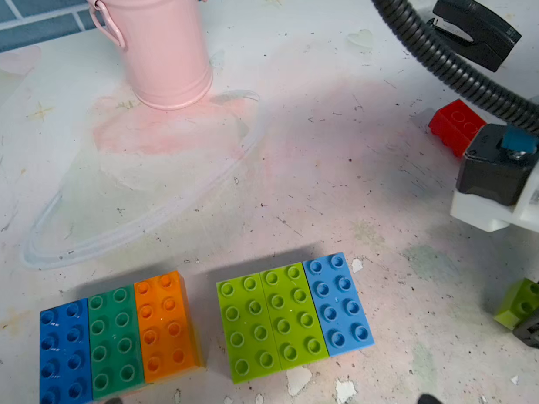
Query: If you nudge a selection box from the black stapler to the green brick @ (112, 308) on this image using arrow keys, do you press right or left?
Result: left
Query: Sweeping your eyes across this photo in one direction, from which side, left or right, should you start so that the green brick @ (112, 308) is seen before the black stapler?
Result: left
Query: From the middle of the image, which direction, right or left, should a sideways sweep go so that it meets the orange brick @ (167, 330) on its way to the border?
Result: left
